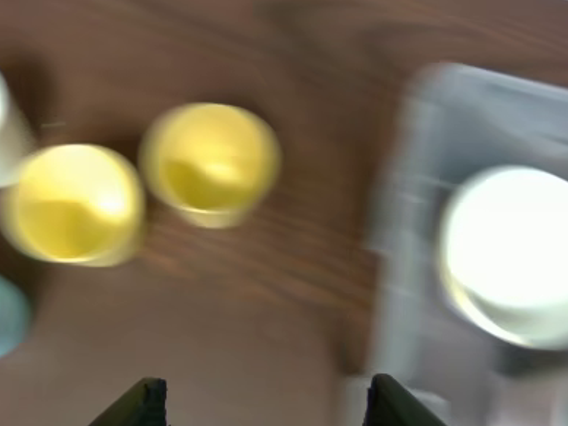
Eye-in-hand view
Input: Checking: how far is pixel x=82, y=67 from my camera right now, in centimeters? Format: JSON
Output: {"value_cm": 40.2}
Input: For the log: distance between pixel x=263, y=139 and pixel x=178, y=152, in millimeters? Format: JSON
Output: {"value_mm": 64}
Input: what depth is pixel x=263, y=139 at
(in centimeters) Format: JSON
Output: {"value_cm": 31.0}
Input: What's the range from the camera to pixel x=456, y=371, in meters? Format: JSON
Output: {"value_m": 0.370}
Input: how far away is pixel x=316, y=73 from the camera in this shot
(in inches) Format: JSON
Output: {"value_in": 16.8}
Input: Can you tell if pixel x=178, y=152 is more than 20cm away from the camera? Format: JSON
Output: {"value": true}
